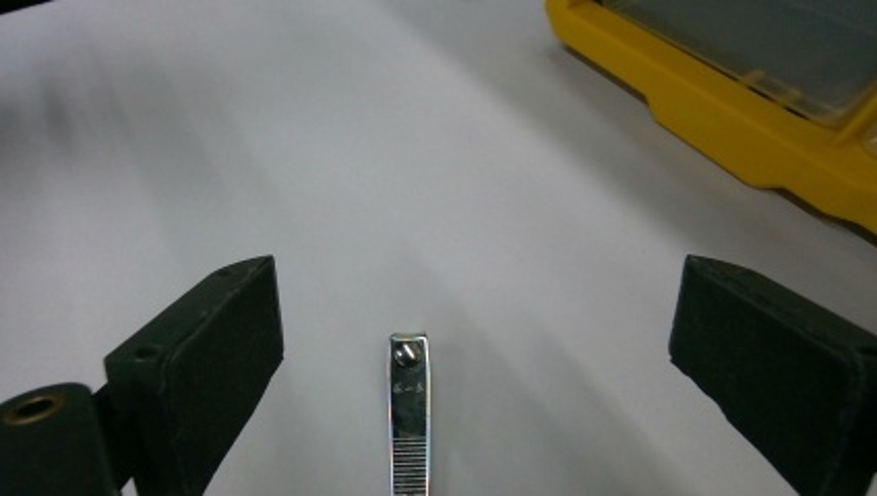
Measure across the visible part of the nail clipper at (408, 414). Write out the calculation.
Physical size ≈ 1.0 cm
Endpoints: (391, 414), (429, 414)
Apparent size = 429 - 391 = 38 px
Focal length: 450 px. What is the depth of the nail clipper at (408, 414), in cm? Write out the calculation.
Distance from the camera = focal length * physical size / apparent size = 450 * 1.0 / 38 = 11.8 cm
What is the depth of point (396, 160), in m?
0.192
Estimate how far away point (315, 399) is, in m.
0.136
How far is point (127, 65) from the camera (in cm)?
24.4
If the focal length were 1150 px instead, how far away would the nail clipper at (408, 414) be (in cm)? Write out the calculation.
Distance from the camera = focal length * physical size / apparent size = 1150 * 1.0 / 38 = 30.3 cm
